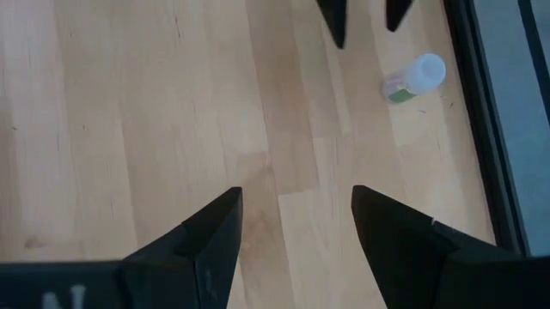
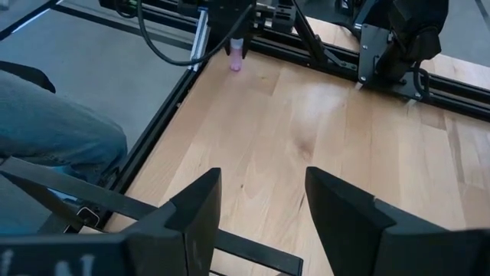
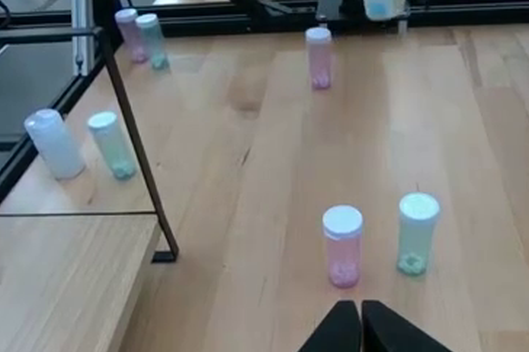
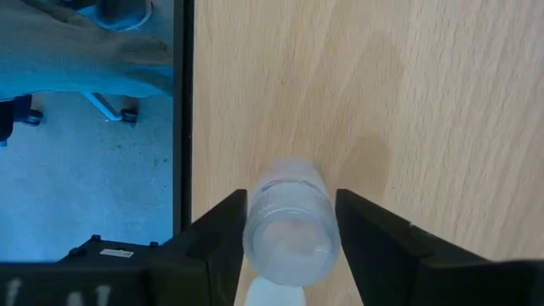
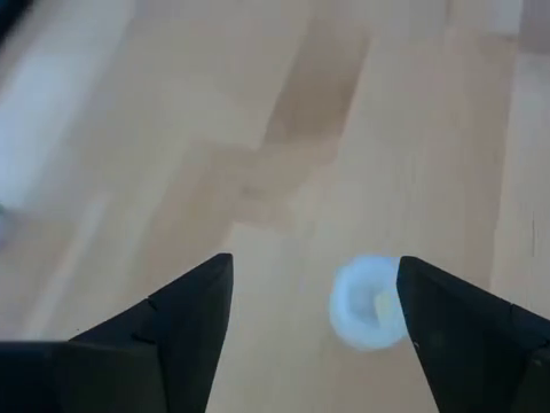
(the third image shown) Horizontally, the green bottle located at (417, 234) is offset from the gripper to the right.
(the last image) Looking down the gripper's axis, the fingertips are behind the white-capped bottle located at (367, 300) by 6 cm.
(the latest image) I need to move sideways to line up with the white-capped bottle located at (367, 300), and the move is 3 cm to the right.
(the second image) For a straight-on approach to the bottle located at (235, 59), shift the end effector 3 cm to the left and 3 cm up.
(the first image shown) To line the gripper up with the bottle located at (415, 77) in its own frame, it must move 3 cm up.
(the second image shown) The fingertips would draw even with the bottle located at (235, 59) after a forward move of 40 cm.
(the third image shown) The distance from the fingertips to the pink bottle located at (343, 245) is 21 cm.
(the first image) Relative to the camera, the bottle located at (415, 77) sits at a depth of 26 cm.
